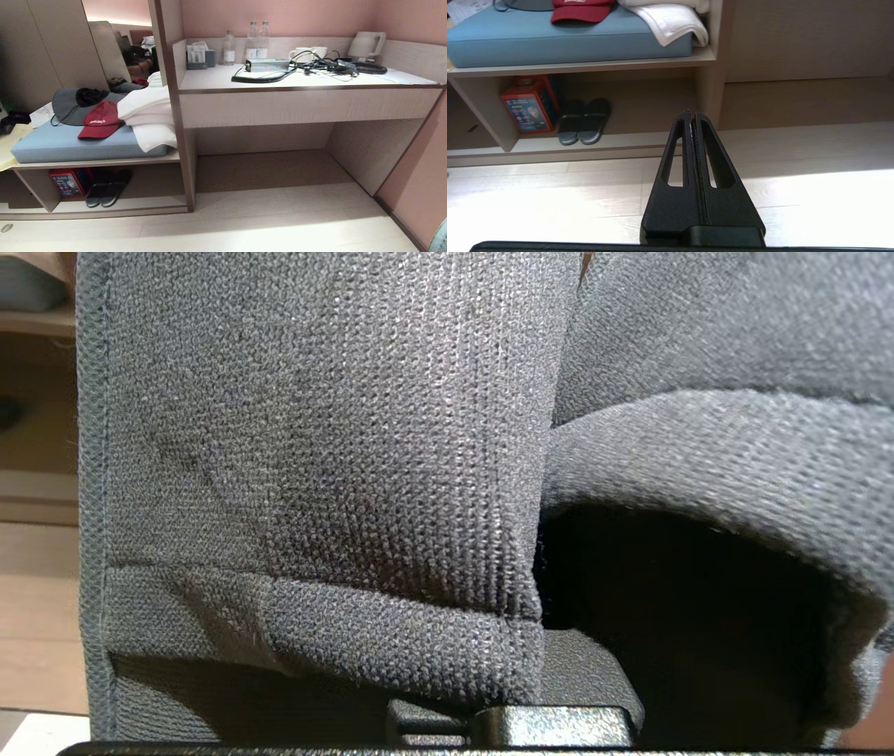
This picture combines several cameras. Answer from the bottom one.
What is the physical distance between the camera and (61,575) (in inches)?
32.92

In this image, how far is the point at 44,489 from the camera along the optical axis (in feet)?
2.910

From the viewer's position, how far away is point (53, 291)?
66.6 centimetres

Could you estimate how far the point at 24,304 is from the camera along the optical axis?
2.131ft

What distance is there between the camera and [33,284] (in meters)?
0.644

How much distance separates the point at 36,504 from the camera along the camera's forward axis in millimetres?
864

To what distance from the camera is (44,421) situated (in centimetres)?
103.4
